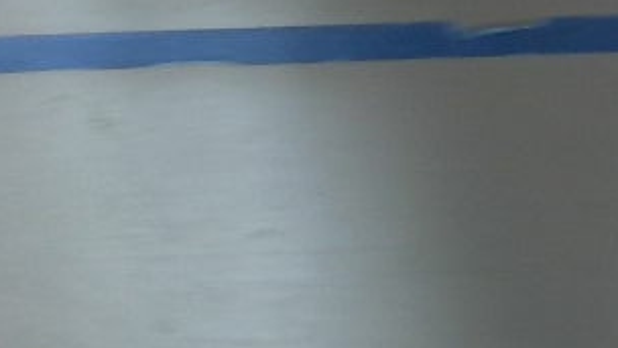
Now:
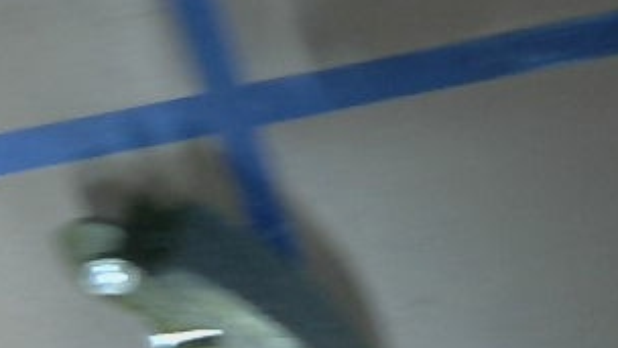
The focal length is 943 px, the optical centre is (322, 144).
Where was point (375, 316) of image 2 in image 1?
out of view
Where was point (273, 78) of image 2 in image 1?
out of view
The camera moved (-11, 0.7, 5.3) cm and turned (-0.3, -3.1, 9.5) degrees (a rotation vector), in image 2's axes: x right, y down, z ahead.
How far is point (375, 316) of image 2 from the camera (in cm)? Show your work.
Same point in image 1: out of view, so can't triangulate
Depth ≈ 23.2 cm
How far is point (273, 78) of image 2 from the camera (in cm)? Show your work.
Same point in image 1: out of view, so can't triangulate
Depth ≈ 20.8 cm
